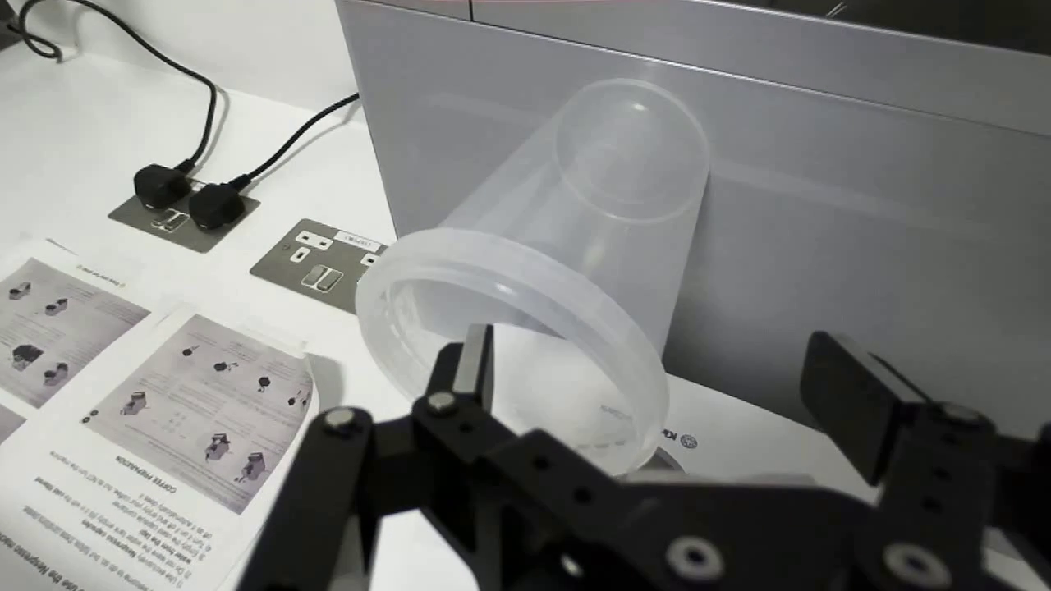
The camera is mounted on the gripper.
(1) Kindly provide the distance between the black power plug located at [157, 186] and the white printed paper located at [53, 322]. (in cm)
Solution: 17.3 centimeters.
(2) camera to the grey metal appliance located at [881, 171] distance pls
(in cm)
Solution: 21.1 centimeters.
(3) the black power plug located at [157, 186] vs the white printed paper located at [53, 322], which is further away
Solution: The black power plug.
